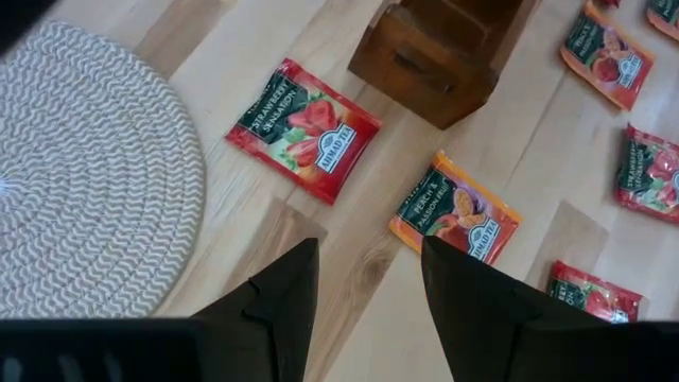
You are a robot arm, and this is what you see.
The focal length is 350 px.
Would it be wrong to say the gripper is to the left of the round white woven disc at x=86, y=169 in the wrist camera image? yes
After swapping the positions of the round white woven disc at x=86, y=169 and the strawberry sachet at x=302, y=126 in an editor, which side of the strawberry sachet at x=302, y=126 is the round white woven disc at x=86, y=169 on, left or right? right
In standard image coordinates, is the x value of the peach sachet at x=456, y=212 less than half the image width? no
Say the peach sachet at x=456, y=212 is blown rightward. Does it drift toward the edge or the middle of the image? the edge
